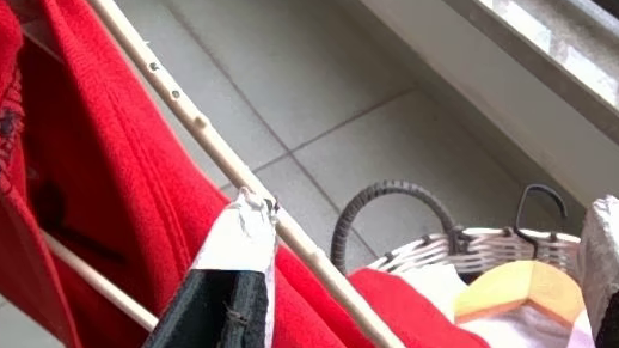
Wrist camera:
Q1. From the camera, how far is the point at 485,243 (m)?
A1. It's about 0.714m away.

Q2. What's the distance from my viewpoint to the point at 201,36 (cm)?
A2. 152.3cm.

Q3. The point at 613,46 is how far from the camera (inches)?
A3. It's roughly 36.2in from the lens.

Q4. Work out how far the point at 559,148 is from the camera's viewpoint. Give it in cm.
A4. Somewhere near 100.5cm.

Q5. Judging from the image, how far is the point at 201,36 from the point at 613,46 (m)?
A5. I get 0.834m.

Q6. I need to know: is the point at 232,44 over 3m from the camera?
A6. No.

